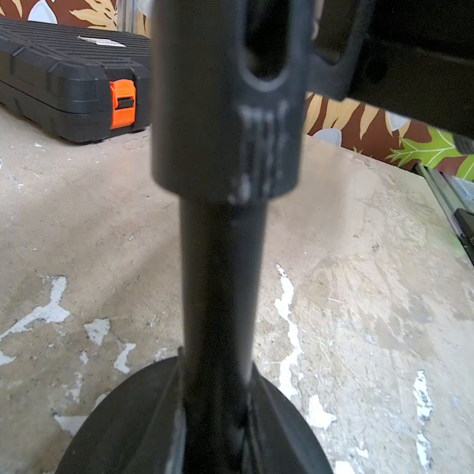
<question>Say whether the tool case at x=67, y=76 is less than 200 mm from the pincer tips. (yes/no)</question>
<answer>no</answer>
